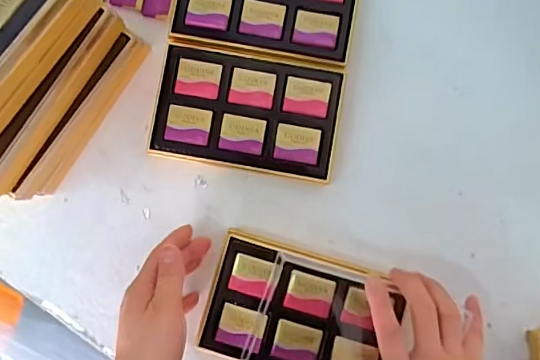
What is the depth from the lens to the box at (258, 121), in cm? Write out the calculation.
Edge pixels: (156, 97), (337, 128)
Real size across the line of sight: about 16.7 cm
Size in pixels = sqrt((337 - 156)^2 + (128 - 97)^2) = 184 px
Focal length: about 520 px
Distance = focal length * real size / size in pixels = 520 * 16.7 / 184 = 47.2 cm
